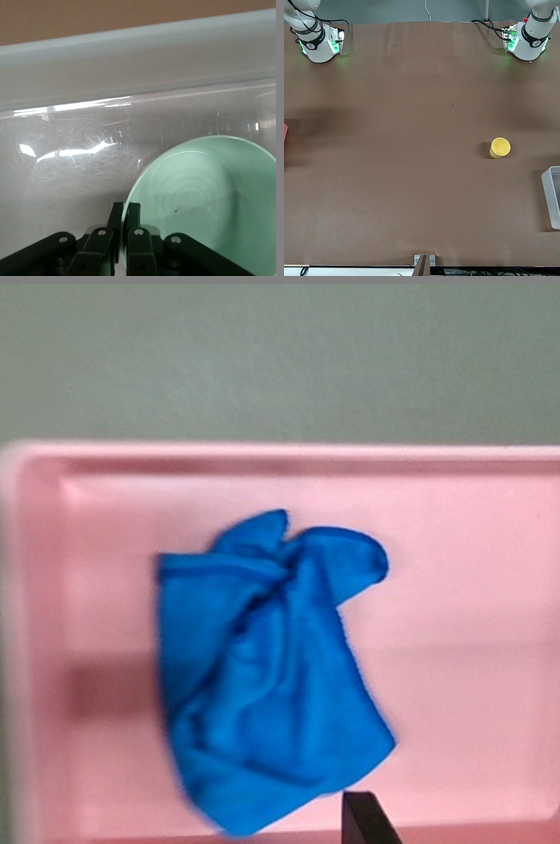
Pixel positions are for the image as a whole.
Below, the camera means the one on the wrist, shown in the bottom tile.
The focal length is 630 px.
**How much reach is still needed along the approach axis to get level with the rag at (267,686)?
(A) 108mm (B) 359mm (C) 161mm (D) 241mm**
(C) 161mm

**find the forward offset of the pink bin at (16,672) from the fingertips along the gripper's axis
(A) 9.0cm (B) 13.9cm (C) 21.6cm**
(A) 9.0cm

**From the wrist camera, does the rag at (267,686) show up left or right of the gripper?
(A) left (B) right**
(B) right

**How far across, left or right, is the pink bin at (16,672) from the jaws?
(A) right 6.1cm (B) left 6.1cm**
(B) left 6.1cm

